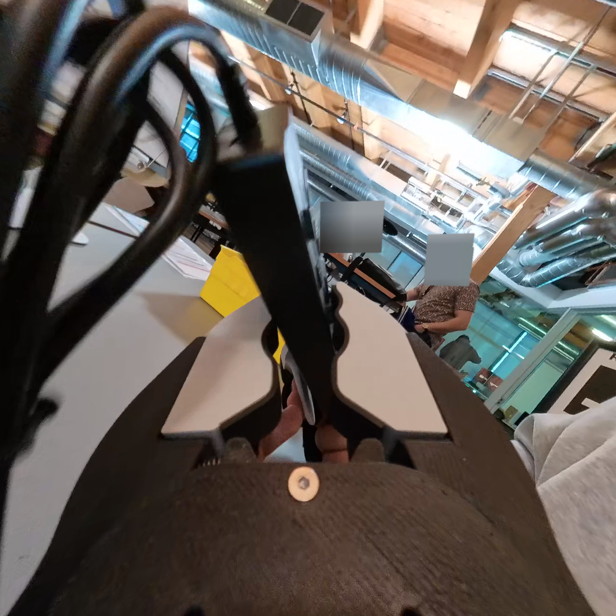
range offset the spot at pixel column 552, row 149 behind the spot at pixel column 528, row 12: 0.56 m
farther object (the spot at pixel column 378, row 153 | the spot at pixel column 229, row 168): The spot at pixel column 378, row 153
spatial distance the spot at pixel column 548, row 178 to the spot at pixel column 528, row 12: 1.25 m
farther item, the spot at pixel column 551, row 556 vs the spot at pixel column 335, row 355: The spot at pixel column 335, row 355
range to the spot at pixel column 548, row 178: 2.18 m
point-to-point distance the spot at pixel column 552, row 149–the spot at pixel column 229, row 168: 3.82 m
